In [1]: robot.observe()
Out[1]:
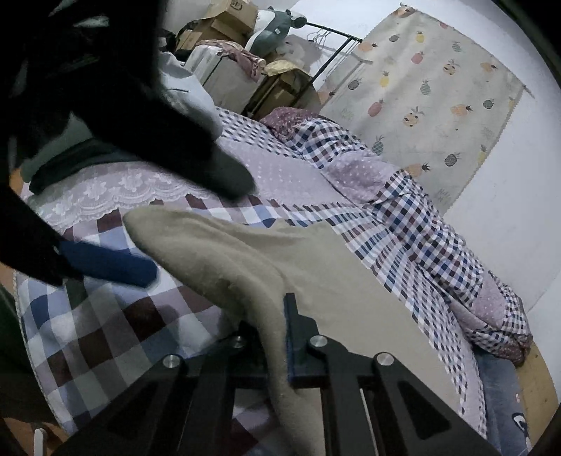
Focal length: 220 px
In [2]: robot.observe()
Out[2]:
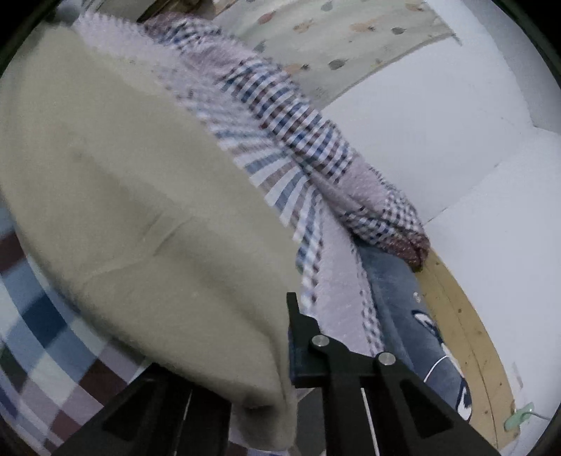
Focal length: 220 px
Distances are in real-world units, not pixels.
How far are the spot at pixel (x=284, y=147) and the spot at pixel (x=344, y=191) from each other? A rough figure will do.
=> It's about 31 cm.
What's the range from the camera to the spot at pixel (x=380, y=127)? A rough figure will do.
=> The camera is 111 cm from the spot at pixel (x=380, y=127).
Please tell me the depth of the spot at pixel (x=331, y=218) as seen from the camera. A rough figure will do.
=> It's 82 cm away.
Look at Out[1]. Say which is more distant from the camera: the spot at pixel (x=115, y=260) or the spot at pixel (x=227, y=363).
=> The spot at pixel (x=115, y=260).
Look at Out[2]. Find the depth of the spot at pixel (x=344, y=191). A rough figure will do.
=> It's roughly 86 cm from the lens.
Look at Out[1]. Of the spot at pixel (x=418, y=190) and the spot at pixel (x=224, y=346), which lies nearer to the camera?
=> It's the spot at pixel (x=224, y=346).
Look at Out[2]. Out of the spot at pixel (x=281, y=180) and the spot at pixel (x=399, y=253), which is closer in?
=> The spot at pixel (x=281, y=180) is closer to the camera.
